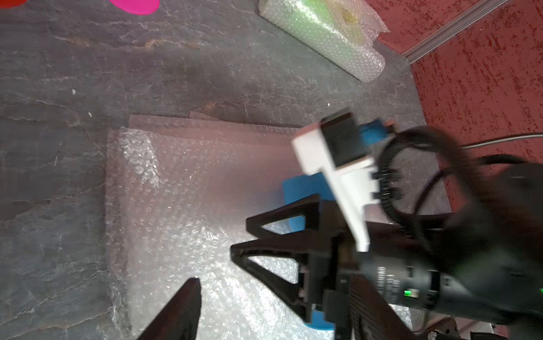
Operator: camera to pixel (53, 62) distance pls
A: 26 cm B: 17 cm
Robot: A
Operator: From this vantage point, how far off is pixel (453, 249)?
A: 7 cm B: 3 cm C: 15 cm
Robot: C
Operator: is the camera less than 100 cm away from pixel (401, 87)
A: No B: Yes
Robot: B
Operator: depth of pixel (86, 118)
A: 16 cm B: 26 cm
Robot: B
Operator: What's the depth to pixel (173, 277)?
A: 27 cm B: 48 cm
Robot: A
